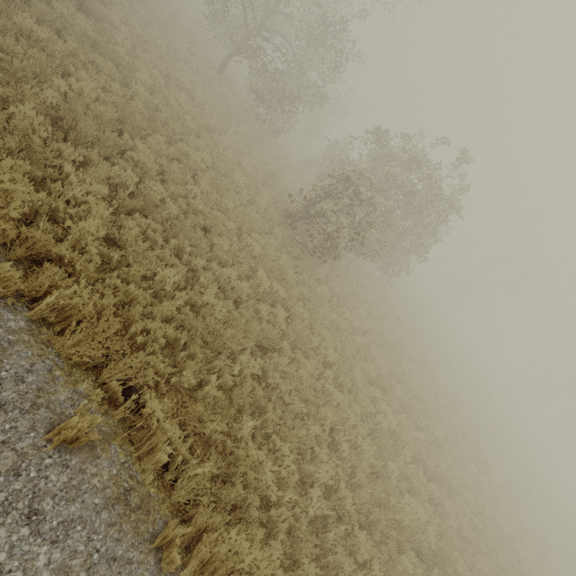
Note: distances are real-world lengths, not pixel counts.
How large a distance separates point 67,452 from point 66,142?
6.33 metres

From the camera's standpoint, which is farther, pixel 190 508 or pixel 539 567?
pixel 539 567

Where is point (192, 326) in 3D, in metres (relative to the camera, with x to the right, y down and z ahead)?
(-1.90, 0.76, 5.70)

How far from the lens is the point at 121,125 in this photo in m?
7.73

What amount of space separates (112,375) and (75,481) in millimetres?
1390

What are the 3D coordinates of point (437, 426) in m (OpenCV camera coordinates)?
(6.16, 5.68, 11.84)

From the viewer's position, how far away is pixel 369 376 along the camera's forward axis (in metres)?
10.1

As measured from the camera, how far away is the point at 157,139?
8.33 metres

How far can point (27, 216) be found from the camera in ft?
15.1

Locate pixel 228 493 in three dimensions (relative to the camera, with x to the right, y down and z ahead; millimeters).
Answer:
(-866, 2976, 4168)

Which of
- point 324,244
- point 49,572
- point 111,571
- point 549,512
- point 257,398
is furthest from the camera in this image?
point 549,512

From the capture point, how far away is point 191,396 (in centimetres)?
498

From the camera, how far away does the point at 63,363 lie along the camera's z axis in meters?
3.61

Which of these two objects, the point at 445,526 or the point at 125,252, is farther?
the point at 445,526

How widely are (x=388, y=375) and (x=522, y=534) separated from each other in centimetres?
884

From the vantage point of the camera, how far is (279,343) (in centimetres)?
678

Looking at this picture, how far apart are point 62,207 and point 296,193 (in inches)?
533

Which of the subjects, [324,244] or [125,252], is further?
[324,244]

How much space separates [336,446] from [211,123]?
13.5 meters

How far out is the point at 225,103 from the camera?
1650 cm

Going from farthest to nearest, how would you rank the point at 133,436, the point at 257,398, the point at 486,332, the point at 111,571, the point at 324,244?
the point at 486,332 → the point at 324,244 → the point at 257,398 → the point at 133,436 → the point at 111,571

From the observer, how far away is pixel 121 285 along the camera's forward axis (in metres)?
4.93
